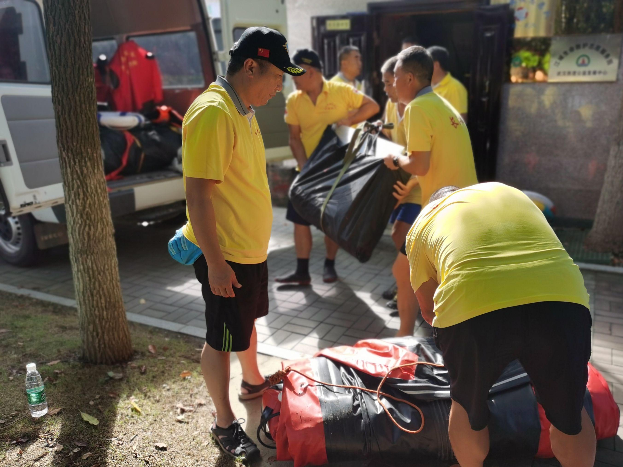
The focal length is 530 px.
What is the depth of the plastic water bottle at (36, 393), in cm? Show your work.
Endpoints: (30, 362), (39, 417)
True span ~ 30.1 cm
Apparent span = sqrt((39 - 30)**2 + (417 - 362)**2) = 56 px
Distance = focal length * true span / apparent span = 530 * 30.1 / 56 = 284.9 cm
